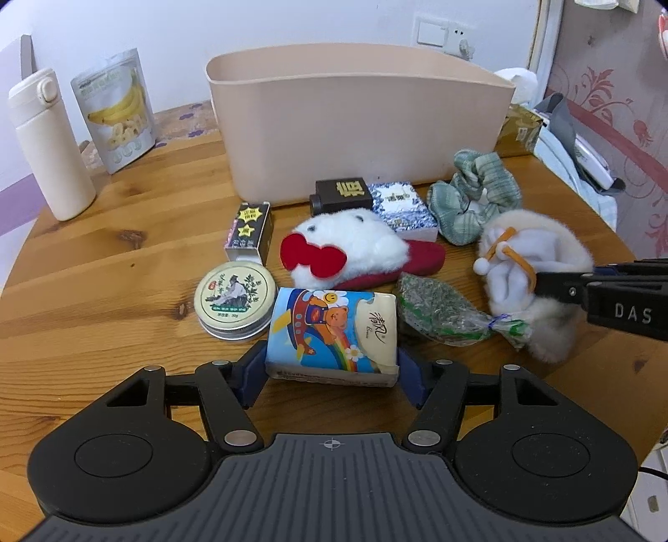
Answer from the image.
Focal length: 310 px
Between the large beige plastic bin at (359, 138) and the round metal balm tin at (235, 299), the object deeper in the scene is the large beige plastic bin.
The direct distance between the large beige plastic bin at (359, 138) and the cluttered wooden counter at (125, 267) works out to 21.7 centimetres.
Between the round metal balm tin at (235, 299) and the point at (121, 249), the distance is 14.8 centimetres.
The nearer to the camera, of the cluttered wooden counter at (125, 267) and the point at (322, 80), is the point at (322, 80).
